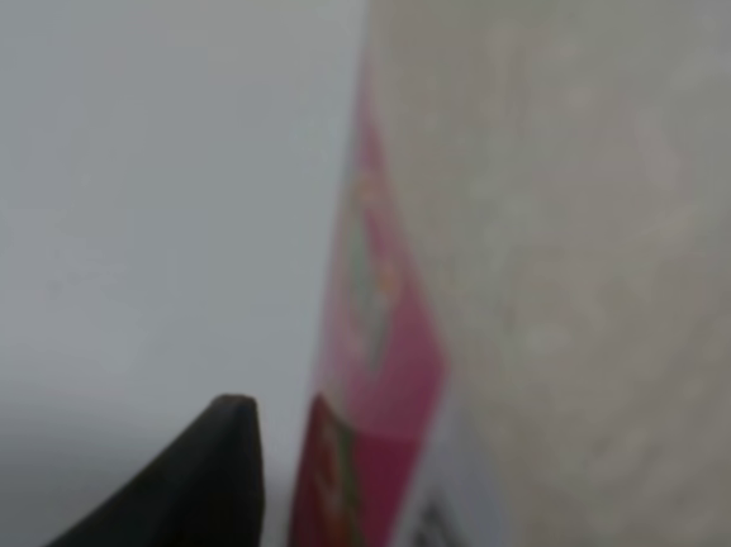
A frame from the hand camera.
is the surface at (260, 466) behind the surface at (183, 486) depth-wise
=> yes
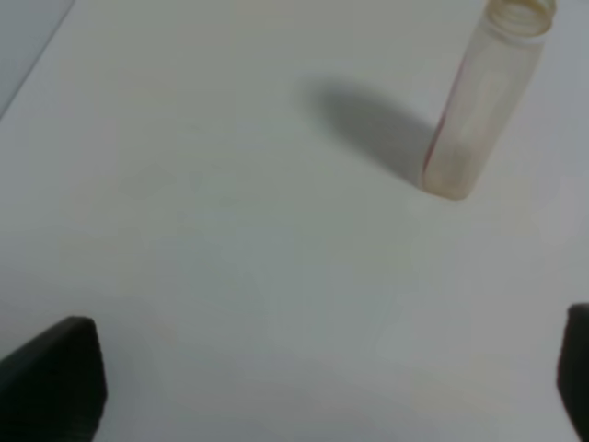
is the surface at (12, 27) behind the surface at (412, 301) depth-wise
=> yes
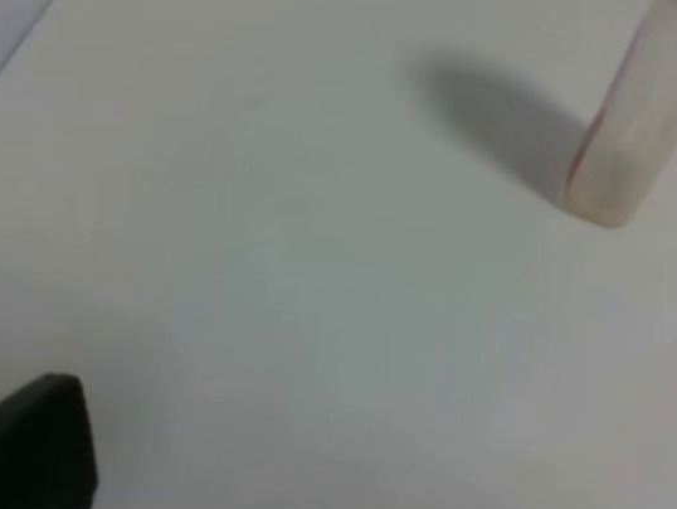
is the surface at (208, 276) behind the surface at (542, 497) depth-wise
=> yes
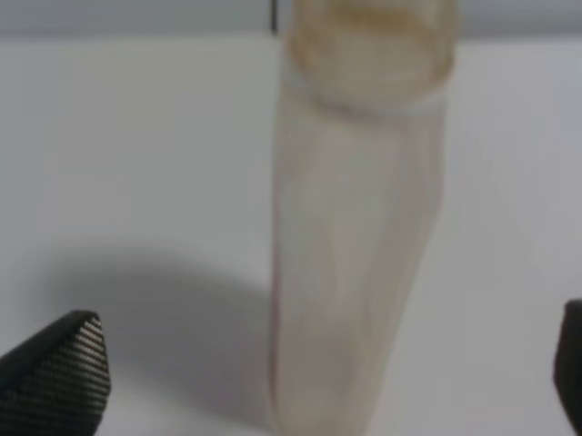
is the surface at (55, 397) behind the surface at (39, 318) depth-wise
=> no
